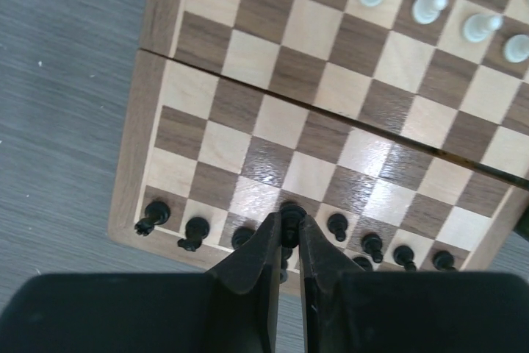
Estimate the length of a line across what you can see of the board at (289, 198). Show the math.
True size ≈ 28.5 cm
Edges: (122, 143), (488, 264)
Size in pixels = √((488 − 122)² + (264 − 143)²) = 385 px
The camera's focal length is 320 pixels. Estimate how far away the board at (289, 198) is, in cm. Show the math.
Depth = focal length × true size / size in pixels = 320 × 28.5 / 385 = 23.7 cm
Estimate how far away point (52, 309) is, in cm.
3.1
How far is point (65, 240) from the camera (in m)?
0.270
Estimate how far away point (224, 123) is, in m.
0.211
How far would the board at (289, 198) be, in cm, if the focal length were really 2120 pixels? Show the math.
Depth = focal length × true size / size in pixels = 2120 × 28.5 / 385 = 156.9 cm
